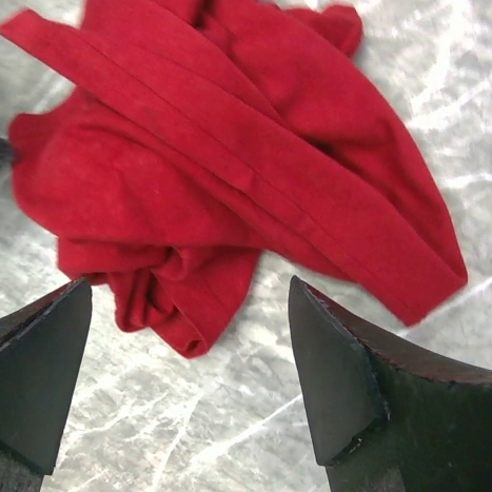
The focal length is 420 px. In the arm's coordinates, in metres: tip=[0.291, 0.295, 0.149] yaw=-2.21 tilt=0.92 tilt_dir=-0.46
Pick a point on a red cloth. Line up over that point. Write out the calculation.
Red cloth: pixel (220, 134)
Spot straight below the gripper: (238, 270)
Gap right in the picture: about 0.000 m
Gap up in the picture: about 0.070 m
Picture right, in the arm's axes = (cos(yaw), sin(yaw)) = (cos(-2.21), sin(-2.21)) = (-0.597, -0.803)
Picture up, in the arm's axes = (-sin(yaw), cos(yaw)) = (0.803, -0.597)
Move = gap right * picture right + gap up * picture up = 0.000 * (-0.597, -0.803) + 0.070 * (0.803, -0.597) = (0.056, -0.042) m
New position = tip + move = (0.291, 0.295) + (0.056, -0.042) = (0.347, 0.253) m
Distance to move = sqrt(0.056^2 + (-0.042)^2) = 0.070 m
Lined up before the move (within 0.02 m)? 0.070 >= 0.02, so no
